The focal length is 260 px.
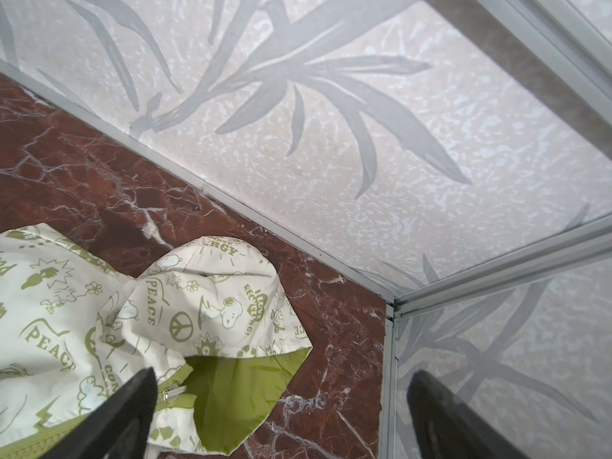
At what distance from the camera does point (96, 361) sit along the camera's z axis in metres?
0.19

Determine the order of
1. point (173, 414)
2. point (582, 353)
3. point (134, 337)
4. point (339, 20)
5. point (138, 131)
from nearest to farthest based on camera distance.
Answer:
point (134, 337), point (173, 414), point (339, 20), point (582, 353), point (138, 131)

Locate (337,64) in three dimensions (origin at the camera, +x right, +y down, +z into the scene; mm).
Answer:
(33, -173, 303)

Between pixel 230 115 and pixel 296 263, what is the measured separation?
25.2cm

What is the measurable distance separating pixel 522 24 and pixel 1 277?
0.46 metres

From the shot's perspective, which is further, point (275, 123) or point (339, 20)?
point (275, 123)

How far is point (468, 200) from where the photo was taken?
15.29 inches

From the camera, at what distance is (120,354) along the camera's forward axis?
0.21 metres

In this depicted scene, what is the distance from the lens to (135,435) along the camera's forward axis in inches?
2.97

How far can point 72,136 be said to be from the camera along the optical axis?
0.37 meters

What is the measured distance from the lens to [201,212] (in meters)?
0.42

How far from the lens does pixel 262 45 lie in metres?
0.30

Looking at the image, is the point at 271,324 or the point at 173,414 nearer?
the point at 173,414

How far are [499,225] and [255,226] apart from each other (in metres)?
0.37

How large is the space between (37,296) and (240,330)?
0.657 ft

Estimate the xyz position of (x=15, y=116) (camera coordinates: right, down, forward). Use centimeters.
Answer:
(-42.0, -15.3, 34.0)

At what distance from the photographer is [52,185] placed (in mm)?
327

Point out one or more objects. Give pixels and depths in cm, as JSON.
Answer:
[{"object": "hood", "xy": [206, 303], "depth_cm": 30.2}]
